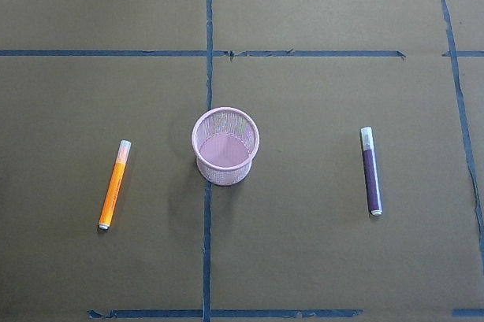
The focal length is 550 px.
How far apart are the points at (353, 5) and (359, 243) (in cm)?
40.1
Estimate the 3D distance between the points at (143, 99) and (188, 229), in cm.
21.6
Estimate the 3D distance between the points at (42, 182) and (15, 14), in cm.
29.9
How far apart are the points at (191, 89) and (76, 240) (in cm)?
28.8
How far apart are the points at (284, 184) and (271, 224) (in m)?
0.064
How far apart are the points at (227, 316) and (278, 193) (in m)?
0.188
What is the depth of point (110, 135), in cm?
85.1
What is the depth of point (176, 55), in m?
0.896
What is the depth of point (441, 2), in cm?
93.8
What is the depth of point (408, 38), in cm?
91.4
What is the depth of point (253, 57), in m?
0.901
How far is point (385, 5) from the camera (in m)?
0.935
